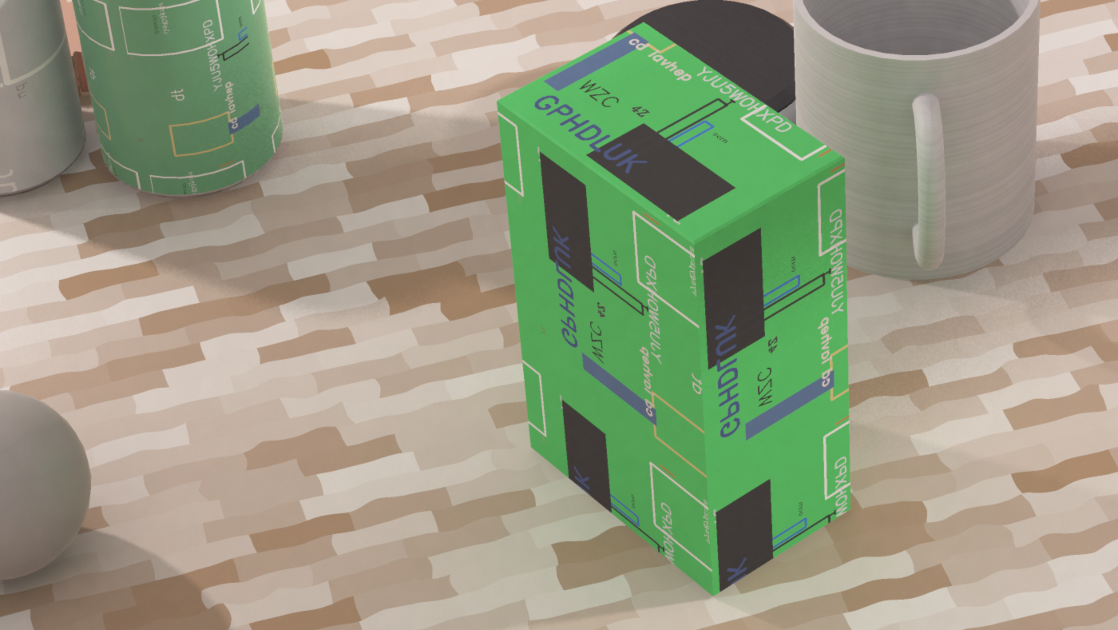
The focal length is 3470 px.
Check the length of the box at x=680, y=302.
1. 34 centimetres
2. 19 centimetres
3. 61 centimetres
2.
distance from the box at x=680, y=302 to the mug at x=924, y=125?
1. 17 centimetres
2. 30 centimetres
1.
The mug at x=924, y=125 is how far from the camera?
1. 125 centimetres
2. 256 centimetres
1.
